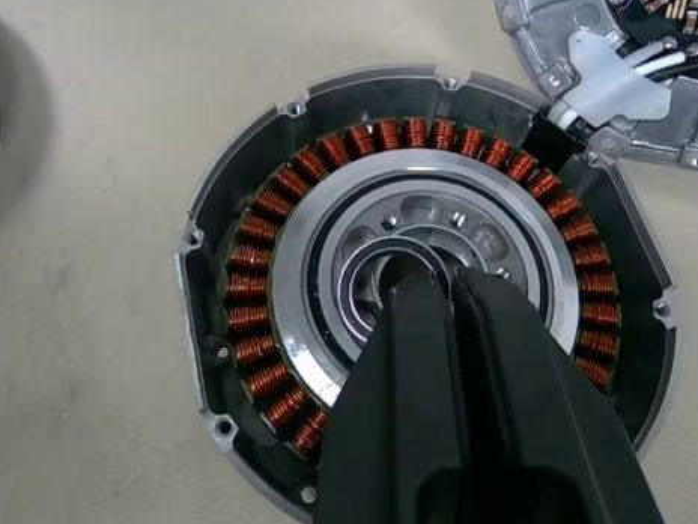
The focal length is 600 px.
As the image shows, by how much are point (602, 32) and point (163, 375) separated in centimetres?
11.3

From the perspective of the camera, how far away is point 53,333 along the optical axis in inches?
5.05

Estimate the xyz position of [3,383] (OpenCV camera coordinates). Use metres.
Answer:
(-0.070, 0.024, 0.125)

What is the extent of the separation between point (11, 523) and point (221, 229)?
0.068m

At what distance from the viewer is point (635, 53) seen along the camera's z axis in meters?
0.111

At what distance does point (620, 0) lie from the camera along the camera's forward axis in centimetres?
11.0

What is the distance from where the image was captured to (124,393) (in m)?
0.126

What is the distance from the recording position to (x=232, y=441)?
9.7 centimetres

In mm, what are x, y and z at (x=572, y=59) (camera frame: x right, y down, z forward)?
(45, -40, 114)

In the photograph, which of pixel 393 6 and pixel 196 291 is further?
pixel 393 6

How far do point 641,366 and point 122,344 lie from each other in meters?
0.103

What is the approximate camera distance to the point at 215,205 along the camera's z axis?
113 millimetres

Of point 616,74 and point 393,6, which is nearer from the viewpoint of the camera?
point 616,74

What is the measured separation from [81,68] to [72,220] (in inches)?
1.64

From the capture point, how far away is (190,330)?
0.101 m

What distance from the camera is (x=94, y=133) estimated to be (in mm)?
143

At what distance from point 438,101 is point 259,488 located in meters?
0.083

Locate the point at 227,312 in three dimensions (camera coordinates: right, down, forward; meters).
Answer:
(-0.022, 0.009, 0.110)

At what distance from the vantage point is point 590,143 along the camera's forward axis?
0.120 metres

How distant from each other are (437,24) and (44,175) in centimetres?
10.8
